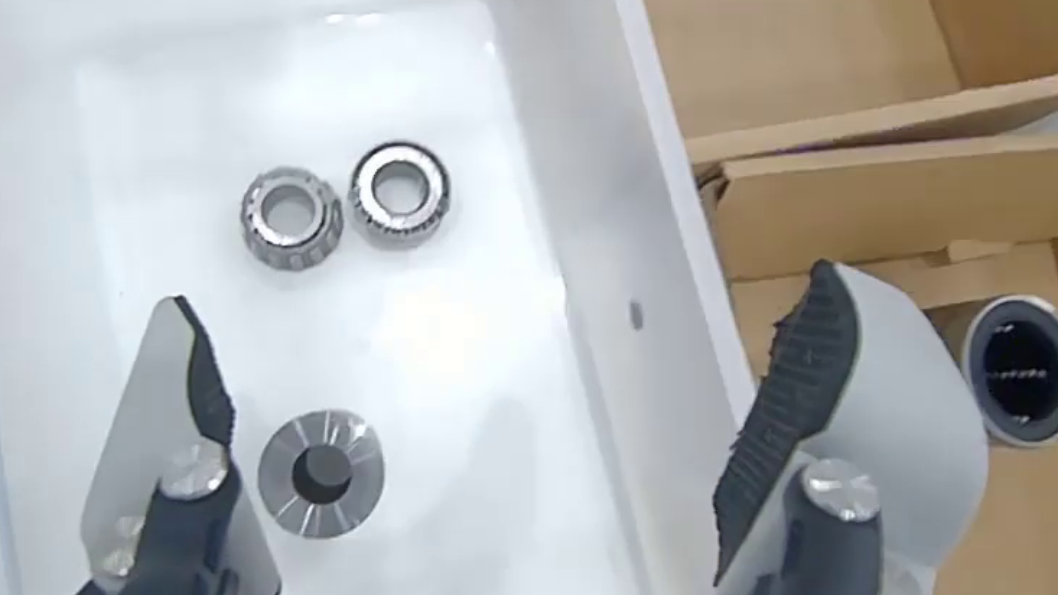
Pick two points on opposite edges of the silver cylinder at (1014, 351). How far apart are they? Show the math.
Real size ≈ 5.0 cm
Endpoints: (989, 301), (1057, 436)
Size in the image = √((1057 − 989)² + (436 − 301)²) = 151 px
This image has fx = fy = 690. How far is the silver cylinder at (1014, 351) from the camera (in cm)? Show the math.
Depth = focal length × real size ÷ size in the image = 690 × 5.0 ÷ 151 = 22.8 cm
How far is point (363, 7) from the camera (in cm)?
28.0
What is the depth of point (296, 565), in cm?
24.8
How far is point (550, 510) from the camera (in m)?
0.263
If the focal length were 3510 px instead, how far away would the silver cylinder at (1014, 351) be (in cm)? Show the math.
Depth = focal length × real size ÷ size in the image = 3510 × 5.0 ÷ 151 = 116.2 cm
